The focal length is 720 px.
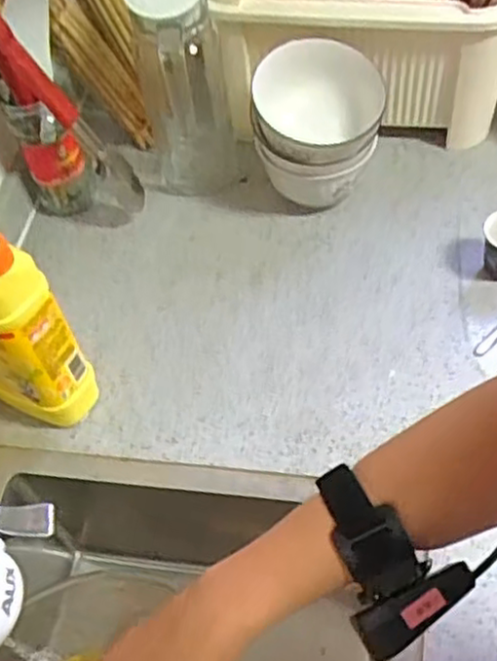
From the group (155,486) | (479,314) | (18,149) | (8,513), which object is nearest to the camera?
(8,513)

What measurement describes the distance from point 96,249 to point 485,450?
560mm

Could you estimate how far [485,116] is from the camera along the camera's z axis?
34.93 inches

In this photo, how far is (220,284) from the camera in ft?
2.530

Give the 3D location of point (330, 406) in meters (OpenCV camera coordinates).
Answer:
(0.076, 0.071, 0.659)

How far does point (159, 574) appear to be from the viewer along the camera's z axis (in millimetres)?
746

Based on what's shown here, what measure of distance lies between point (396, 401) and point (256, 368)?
134mm

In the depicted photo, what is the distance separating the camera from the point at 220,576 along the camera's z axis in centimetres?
36.5

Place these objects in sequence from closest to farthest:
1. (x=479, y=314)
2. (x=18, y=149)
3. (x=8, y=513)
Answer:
(x=8, y=513) → (x=479, y=314) → (x=18, y=149)

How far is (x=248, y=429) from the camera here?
64.7cm

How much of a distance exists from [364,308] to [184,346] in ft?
0.602

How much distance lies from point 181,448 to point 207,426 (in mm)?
30

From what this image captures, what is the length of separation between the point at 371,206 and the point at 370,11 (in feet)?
0.584

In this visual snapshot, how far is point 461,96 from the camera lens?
0.853m

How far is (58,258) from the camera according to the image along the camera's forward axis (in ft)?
2.622

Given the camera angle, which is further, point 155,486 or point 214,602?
point 155,486

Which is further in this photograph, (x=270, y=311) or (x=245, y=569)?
(x=270, y=311)

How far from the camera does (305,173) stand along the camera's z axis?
29.21 inches

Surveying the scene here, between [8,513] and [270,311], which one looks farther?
[270,311]

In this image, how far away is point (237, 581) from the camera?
0.358 meters

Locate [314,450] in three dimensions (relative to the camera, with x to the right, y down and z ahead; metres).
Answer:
(0.059, 0.107, 0.629)

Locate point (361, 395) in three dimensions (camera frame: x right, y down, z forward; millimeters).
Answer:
(106, 62, 668)

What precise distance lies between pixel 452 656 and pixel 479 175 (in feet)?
1.740
